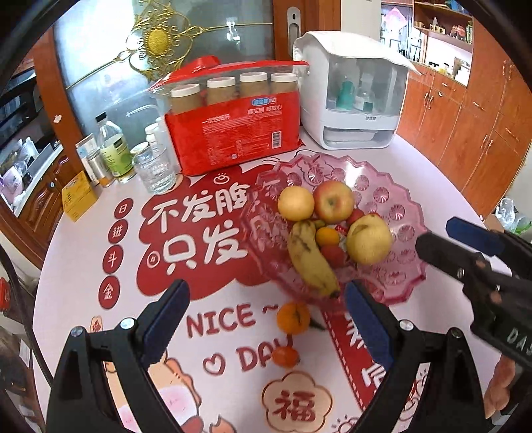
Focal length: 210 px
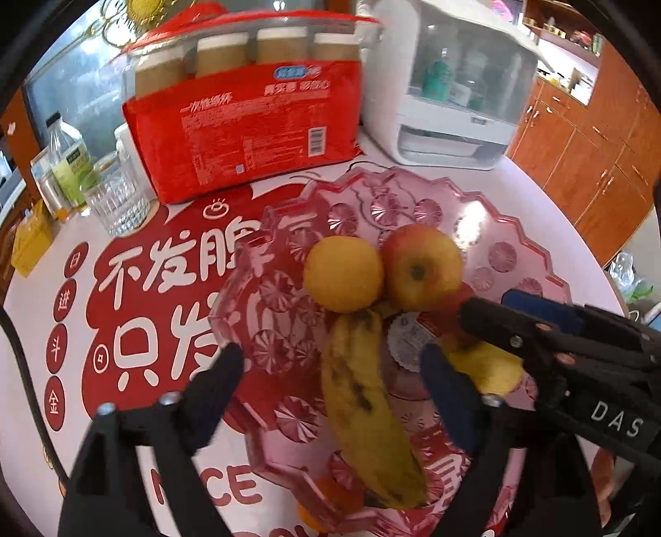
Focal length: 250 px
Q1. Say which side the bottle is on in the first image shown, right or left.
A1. left

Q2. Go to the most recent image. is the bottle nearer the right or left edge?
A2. right

